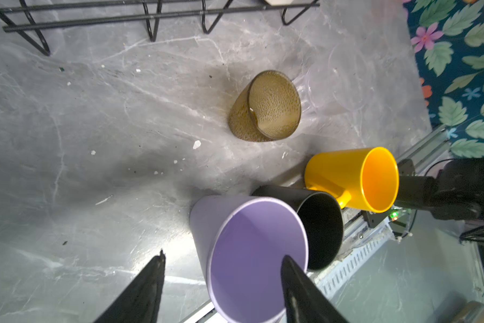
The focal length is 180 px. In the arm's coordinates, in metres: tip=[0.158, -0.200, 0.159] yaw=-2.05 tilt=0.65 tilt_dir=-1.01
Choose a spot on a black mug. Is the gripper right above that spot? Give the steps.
Black mug: pixel (319, 223)
Going straight down, the gripper lands at: (205, 248)
Gap right in the picture ≈ 0.169 m
Gap up in the picture ≈ -0.011 m, after correcting for the viewing angle (in raw pixels, the point is above the landing spot)
Picture right, in the arm's axes = (cos(yaw), sin(yaw)) = (cos(-2.05), sin(-2.05)) = (-0.461, -0.887)
Picture up, in the arm's axes = (-sin(yaw), cos(yaw)) = (0.887, -0.461)
Move = gap right · picture right + gap up · picture up = 0.169 · (-0.461, -0.887) + (-0.011) · (0.887, -0.461) = (-0.088, -0.145) m
Target = tip + move = (0.158, -0.200) + (-0.088, -0.145) = (0.070, -0.345) m
Distance to move = √((-0.088)² + (-0.145)²) = 0.170 m
Lined up (within 0.02 m)? 0.170 ≥ 0.02, so no
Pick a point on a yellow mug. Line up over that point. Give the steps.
Yellow mug: pixel (350, 179)
Going straight down, the gripper lands at: (205, 248)
Gap right in the picture ≈ 0.203 m
Gap up in the picture ≈ 0.043 m
Picture right, in the arm's axes = (cos(yaw), sin(yaw)) = (cos(-2.05), sin(-2.05)) = (-0.461, -0.887)
Picture up, in the arm's axes = (-sin(yaw), cos(yaw)) = (0.887, -0.461)
Move = gap right · picture right + gap up · picture up = 0.203 · (-0.461, -0.887) + 0.043 · (0.887, -0.461) = (-0.055, -0.200) m
Target = tip + move = (0.158, -0.200) + (-0.055, -0.200) = (0.103, -0.400) m
Distance to move = √((-0.055)² + (-0.200)²) = 0.207 m
Already lined up (within 0.02 m)? 0.207 ≥ 0.02, so no
